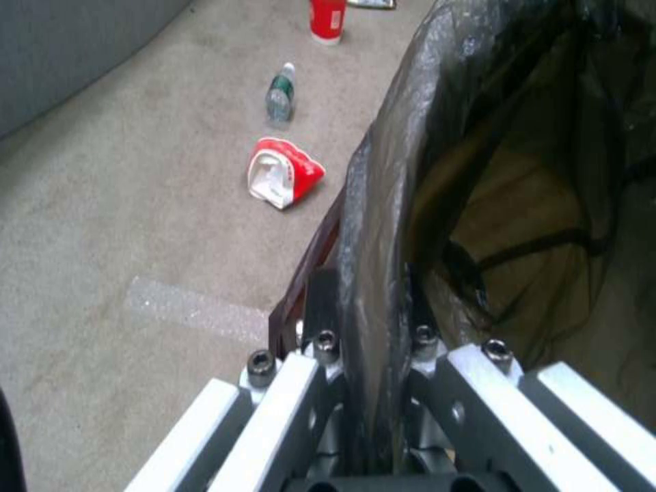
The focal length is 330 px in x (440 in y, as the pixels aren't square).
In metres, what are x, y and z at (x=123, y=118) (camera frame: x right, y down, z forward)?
(-0.448, -0.217, 0.732)

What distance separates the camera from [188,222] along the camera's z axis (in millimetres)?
602

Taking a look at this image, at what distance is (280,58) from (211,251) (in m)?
0.58

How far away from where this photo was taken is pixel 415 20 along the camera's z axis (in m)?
1.31

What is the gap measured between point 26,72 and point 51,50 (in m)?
0.06

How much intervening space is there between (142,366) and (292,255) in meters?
0.27

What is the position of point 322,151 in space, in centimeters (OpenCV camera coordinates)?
(-1.2, -17.1, 77.6)

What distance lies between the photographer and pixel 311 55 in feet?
3.34

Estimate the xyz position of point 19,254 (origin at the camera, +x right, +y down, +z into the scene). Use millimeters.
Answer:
(-471, 4, 510)

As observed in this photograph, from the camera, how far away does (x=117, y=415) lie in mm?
424

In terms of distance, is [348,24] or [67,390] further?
[348,24]

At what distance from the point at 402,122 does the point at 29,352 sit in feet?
1.80

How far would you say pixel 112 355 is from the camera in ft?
1.51

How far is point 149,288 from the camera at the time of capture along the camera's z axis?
52.2cm

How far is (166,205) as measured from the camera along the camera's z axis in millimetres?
615

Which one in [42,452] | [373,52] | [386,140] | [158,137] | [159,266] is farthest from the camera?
[373,52]

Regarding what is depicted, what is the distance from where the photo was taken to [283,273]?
58.5cm

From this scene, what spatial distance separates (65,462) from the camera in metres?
0.39

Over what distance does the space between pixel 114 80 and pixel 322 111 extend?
0.50 metres

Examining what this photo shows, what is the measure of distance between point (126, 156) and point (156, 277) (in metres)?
0.25

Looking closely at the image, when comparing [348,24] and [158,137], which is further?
[348,24]

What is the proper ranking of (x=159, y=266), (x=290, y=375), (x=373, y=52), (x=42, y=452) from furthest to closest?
(x=373, y=52) → (x=159, y=266) → (x=42, y=452) → (x=290, y=375)

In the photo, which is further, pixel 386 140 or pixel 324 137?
pixel 324 137
